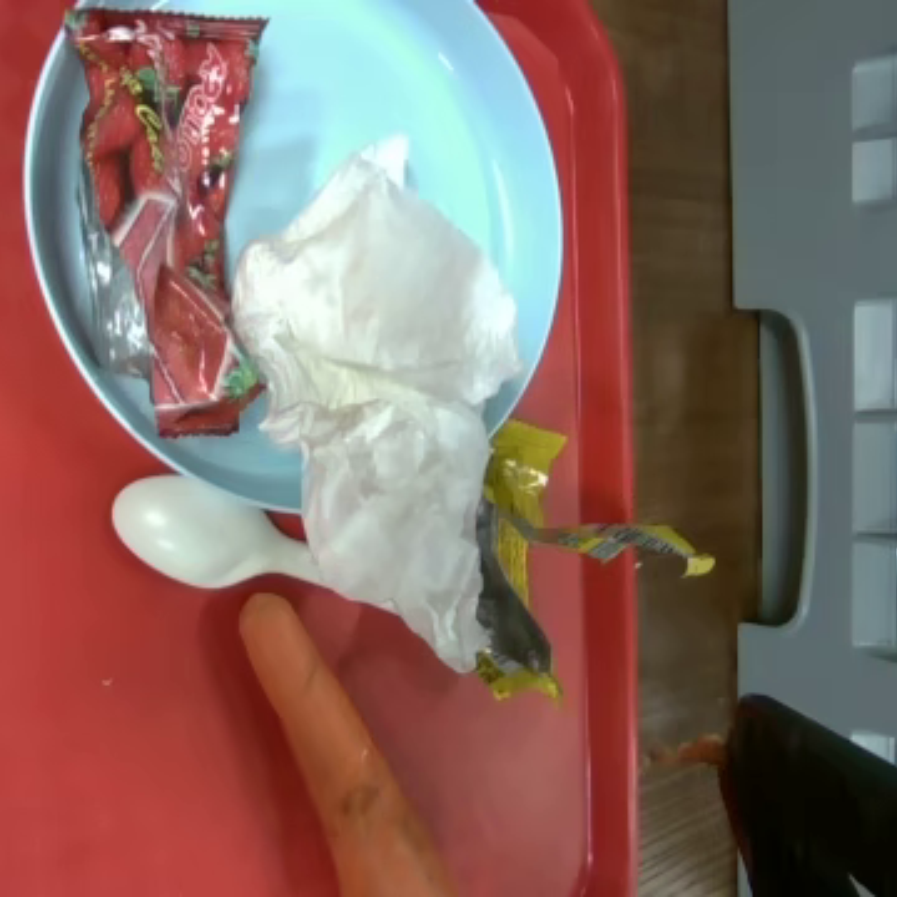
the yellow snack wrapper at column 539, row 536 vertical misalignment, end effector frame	down by 0.074 m
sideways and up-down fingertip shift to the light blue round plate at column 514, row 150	right by 0.063 m, then up by 0.041 m
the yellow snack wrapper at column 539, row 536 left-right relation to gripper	right
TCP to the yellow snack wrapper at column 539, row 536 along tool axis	0.162 m
